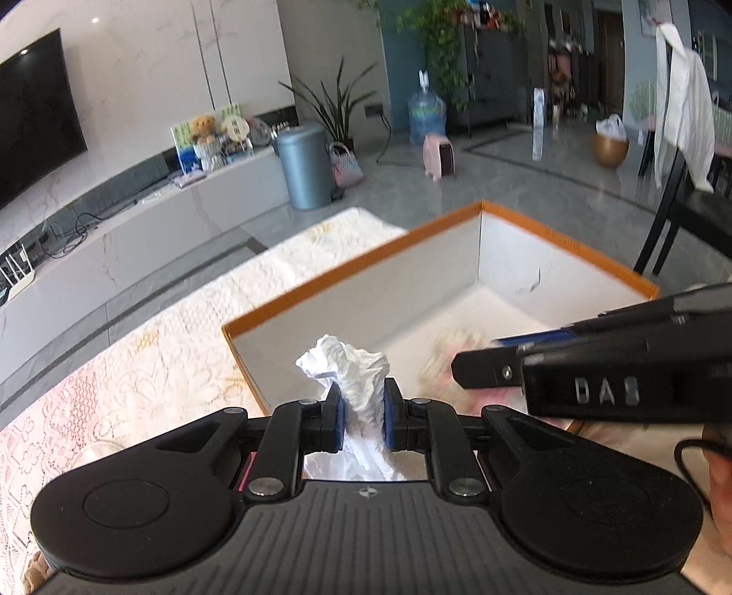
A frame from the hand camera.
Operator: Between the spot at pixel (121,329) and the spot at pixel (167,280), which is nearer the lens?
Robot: The spot at pixel (121,329).
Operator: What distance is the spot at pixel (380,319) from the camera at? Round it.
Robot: Roughly 1 foot.
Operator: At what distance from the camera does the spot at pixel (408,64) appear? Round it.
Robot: Roughly 7 feet.
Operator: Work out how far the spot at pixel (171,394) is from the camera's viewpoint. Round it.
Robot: Roughly 1 foot.
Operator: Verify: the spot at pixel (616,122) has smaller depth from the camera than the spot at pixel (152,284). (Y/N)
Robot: N.
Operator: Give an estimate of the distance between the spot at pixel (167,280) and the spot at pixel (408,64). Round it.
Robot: Roughly 7 feet.
